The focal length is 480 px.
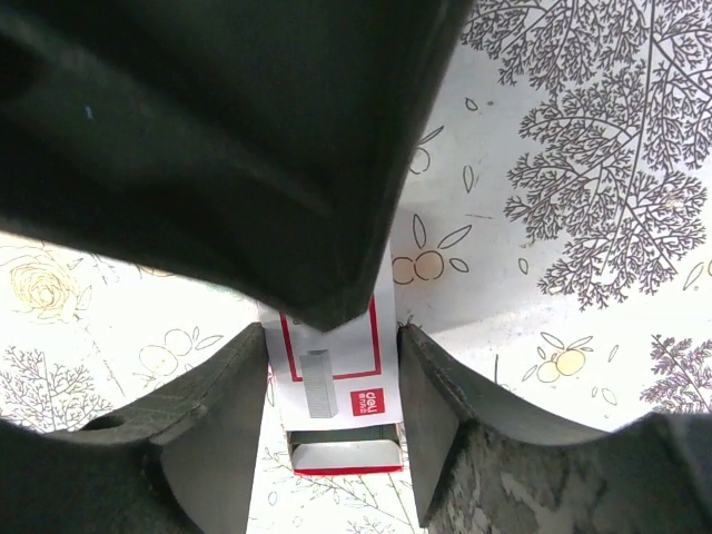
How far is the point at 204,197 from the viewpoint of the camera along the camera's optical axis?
70mm

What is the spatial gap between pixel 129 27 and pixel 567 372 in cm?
15.9

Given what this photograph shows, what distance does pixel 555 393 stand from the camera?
0.545ft

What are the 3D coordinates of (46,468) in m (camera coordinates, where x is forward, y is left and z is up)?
(0.039, 0.026, -0.017)

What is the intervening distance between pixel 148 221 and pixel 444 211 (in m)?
0.09

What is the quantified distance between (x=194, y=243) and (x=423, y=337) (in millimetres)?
69

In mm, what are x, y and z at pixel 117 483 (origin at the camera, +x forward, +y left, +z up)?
(49, 25, -23)

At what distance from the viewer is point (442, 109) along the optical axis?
12.7cm

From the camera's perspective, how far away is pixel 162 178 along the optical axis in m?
0.07

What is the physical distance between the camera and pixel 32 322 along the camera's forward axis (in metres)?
0.15

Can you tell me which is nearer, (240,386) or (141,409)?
(141,409)

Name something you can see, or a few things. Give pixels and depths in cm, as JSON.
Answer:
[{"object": "small red-and-white box", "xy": [348, 372], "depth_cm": 14.3}]

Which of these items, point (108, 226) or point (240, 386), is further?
point (240, 386)

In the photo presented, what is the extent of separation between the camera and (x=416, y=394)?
0.356 ft

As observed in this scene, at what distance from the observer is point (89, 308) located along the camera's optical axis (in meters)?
0.14

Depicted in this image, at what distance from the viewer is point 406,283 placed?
0.15 meters

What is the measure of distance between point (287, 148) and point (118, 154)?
0.073ft

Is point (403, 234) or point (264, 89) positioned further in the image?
point (403, 234)
